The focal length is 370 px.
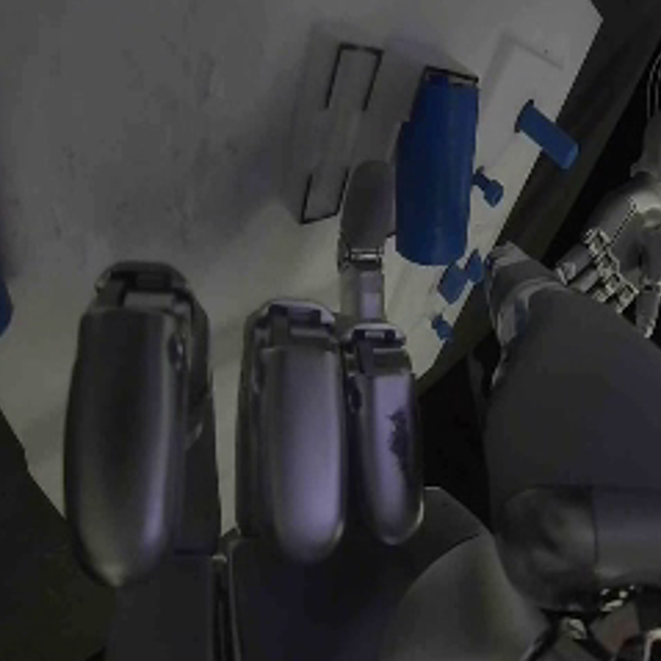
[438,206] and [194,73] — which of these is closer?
[194,73]

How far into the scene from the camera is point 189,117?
0.327ft

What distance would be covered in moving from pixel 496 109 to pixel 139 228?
188 mm

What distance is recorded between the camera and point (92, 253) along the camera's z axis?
10.4cm

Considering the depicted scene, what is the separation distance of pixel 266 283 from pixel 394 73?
9.0cm

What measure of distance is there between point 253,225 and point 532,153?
10.19 inches

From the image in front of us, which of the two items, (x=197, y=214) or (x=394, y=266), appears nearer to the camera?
(x=197, y=214)

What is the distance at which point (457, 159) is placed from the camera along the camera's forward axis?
13.0 centimetres

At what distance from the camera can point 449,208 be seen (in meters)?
0.137

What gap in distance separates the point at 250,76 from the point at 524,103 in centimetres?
19.1

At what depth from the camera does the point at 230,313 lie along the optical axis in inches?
6.43

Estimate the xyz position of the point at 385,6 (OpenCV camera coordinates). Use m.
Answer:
(0.016, -0.092, 0.111)

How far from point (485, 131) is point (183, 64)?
6.65 inches

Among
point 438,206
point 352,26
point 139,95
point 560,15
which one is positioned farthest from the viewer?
point 560,15

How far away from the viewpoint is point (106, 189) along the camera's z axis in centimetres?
9.7

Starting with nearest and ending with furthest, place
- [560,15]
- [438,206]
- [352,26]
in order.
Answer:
[352,26] → [438,206] → [560,15]

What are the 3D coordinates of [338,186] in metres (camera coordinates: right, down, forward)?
(0.002, -0.044, 0.138)

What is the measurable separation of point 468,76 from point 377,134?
1.81 inches

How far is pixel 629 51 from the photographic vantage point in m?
0.299

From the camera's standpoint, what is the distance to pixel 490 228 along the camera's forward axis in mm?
310

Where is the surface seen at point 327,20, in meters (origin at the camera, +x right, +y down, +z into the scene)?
(-0.004, -0.079, 0.104)

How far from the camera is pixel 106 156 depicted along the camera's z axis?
0.298 ft

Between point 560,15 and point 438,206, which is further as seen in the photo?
point 560,15
